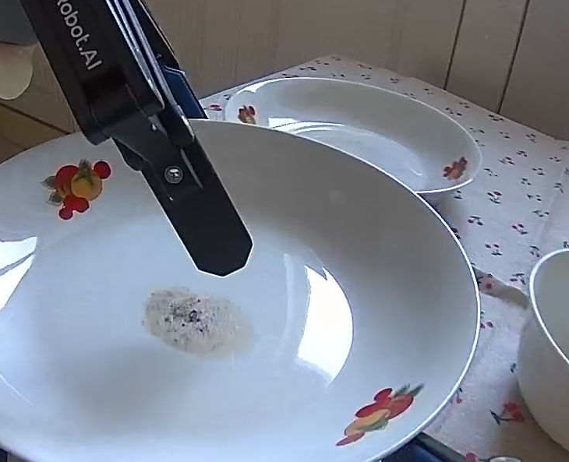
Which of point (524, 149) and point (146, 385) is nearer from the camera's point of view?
point (146, 385)

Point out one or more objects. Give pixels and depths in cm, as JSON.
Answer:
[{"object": "speckled brownish stain", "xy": [198, 326], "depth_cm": 17.1}, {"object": "white plate", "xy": [77, 329], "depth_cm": 16.3}]

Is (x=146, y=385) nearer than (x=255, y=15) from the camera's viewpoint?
Yes

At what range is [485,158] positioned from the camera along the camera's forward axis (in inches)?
18.31

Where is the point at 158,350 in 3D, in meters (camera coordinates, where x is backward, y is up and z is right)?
(-0.162, -0.034, -0.036)

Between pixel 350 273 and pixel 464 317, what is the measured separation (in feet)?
0.159

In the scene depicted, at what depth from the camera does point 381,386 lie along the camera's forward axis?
0.147m

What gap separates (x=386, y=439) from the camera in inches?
4.53

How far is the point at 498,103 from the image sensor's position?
0.785m

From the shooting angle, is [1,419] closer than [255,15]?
Yes

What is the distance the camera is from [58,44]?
0.126 meters

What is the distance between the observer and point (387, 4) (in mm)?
811

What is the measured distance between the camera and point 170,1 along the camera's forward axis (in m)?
1.016

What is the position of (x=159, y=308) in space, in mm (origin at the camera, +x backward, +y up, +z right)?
(-175, -24, -38)

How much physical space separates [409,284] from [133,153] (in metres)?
0.089

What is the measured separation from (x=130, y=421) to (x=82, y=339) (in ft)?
0.109

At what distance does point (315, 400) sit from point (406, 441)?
0.133 feet

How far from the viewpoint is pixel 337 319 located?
0.577 ft
